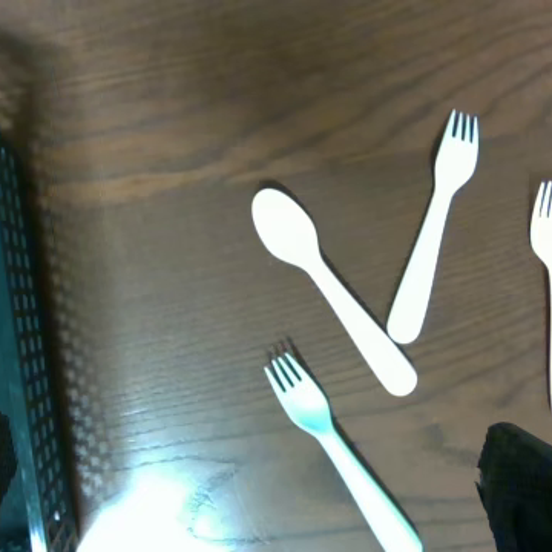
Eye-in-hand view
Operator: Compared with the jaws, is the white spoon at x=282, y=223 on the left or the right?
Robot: right
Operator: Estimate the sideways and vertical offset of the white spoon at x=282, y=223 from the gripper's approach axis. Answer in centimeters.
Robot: right by 2.4 cm, down by 3.1 cm
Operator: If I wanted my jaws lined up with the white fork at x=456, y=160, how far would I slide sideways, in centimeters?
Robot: right by 13.8 cm
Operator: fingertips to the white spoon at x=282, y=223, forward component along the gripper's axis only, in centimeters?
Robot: 23.0 cm
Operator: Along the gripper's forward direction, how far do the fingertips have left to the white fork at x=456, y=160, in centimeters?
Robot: 25.5 cm
